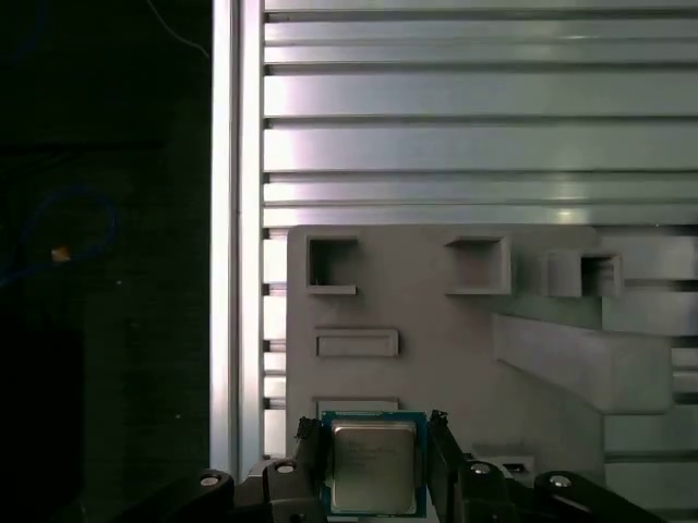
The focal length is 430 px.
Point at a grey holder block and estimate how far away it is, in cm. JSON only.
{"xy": [618, 373], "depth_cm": 15.7}
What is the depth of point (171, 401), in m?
1.132
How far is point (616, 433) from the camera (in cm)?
30.0
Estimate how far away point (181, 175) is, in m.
1.168
